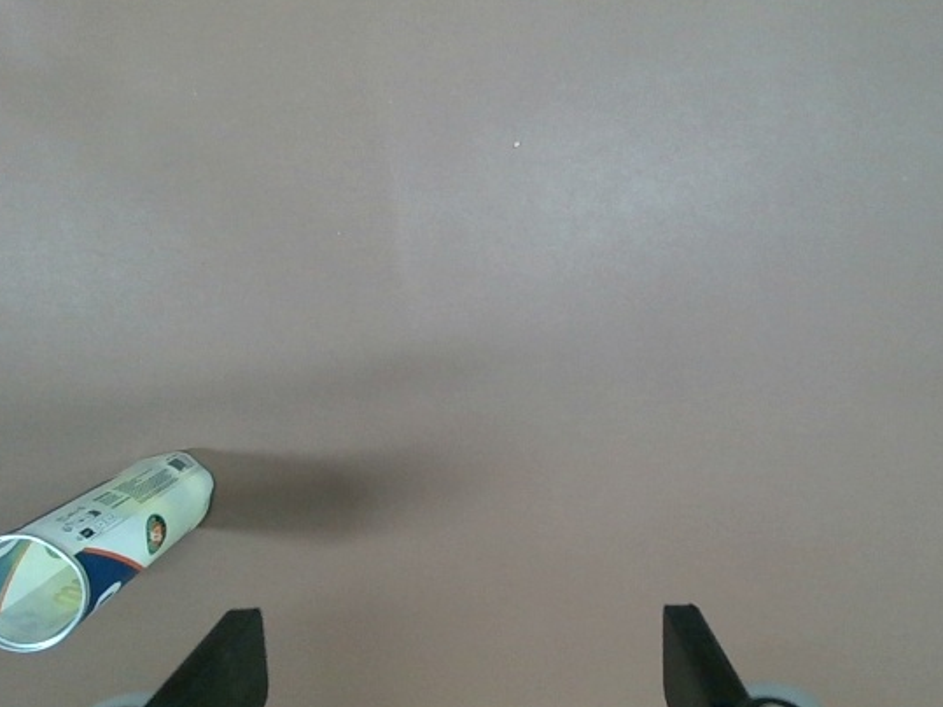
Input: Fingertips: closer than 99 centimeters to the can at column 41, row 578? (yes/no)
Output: Yes
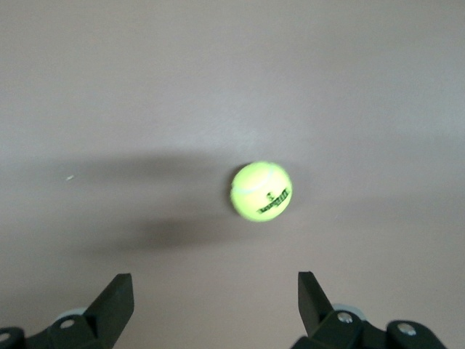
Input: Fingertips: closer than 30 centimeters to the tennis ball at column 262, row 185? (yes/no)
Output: Yes
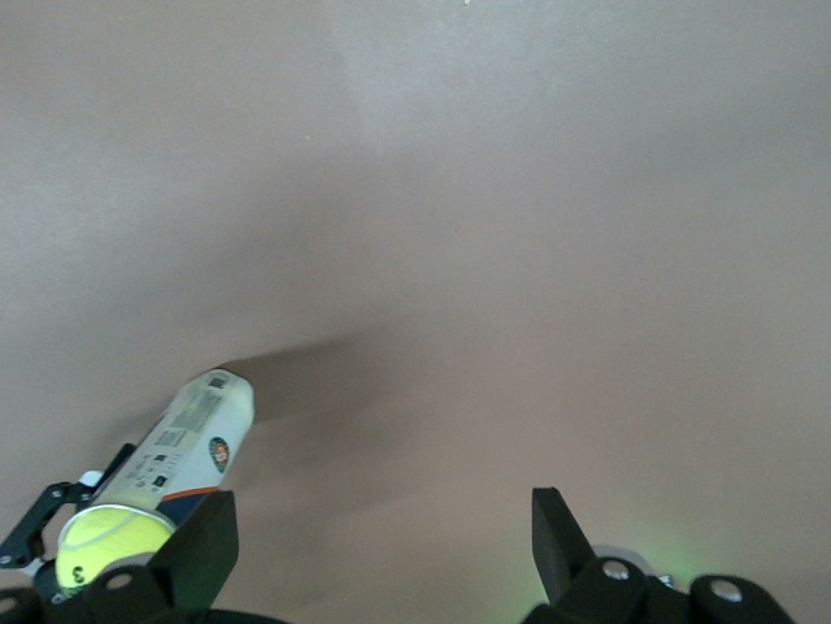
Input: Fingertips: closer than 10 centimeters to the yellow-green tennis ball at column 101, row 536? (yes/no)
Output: No
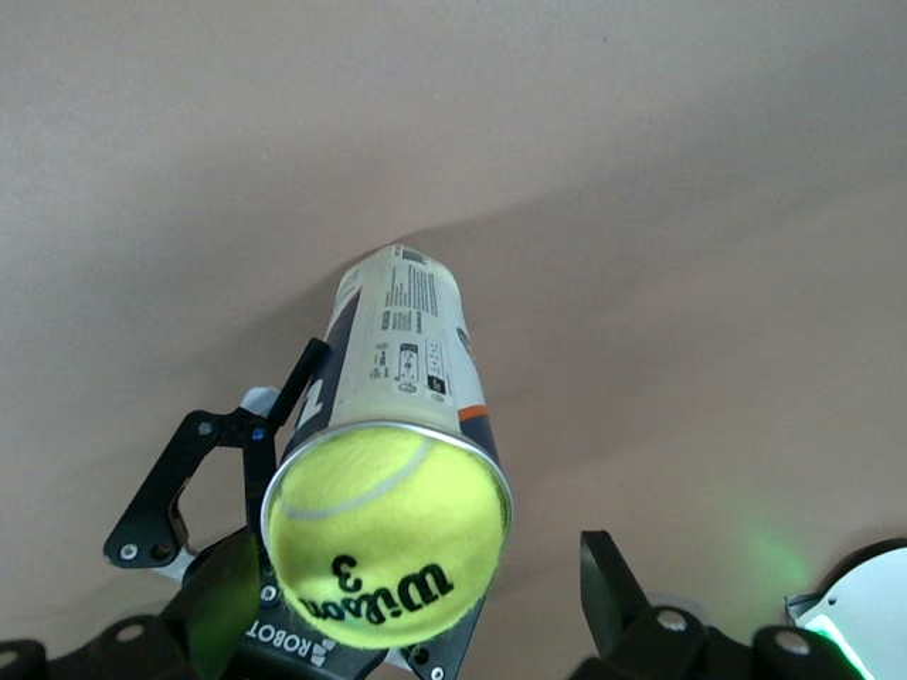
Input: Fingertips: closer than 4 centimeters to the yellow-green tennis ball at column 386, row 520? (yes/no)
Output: Yes
